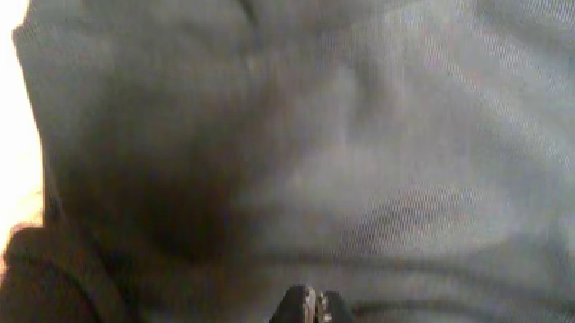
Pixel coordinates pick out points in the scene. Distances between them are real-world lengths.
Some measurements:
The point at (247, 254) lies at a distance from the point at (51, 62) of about 8.0cm.
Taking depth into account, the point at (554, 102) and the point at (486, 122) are 2.5cm apart.
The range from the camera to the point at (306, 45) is 14.4cm.
